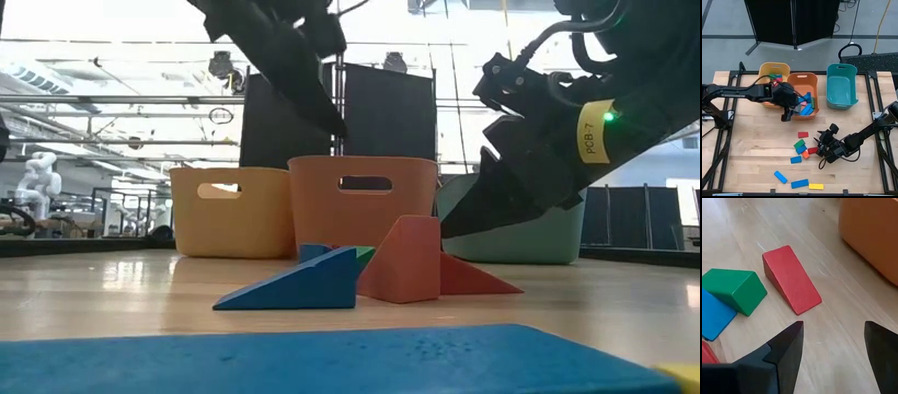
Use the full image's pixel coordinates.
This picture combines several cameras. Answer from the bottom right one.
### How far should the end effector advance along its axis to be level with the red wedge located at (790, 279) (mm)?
61 millimeters.

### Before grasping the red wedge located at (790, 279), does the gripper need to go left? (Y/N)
Y.

